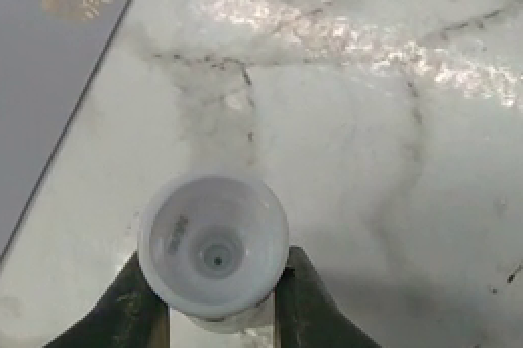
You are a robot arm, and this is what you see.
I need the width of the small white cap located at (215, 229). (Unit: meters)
The width across the small white cap located at (215, 229) works out to 0.02 m.
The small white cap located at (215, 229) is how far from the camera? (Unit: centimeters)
The small white cap located at (215, 229) is at a depth of 11 cm.
